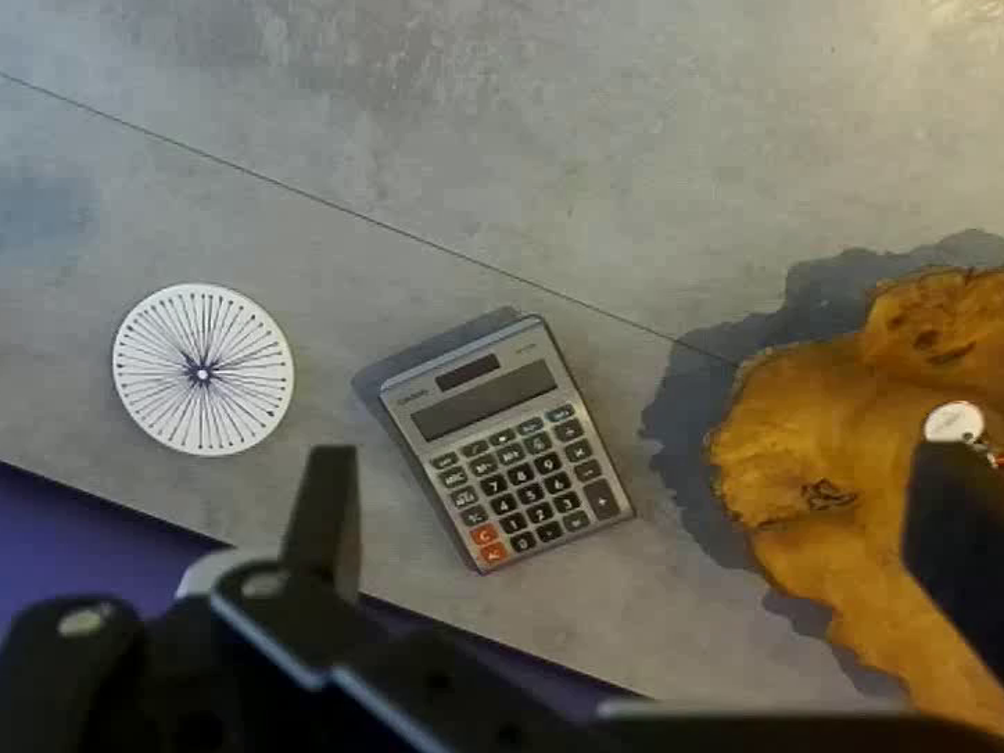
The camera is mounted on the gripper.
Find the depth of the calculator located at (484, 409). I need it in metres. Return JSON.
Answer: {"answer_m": 0.578}
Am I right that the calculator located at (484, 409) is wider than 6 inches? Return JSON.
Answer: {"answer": false}
